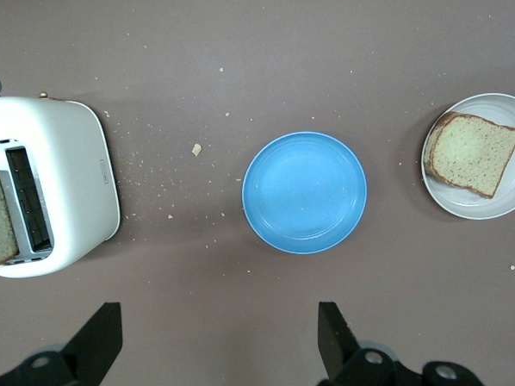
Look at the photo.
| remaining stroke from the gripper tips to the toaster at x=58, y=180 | 23.8 cm |
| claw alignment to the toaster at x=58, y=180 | Left 21.0 cm / up 4.4 cm |
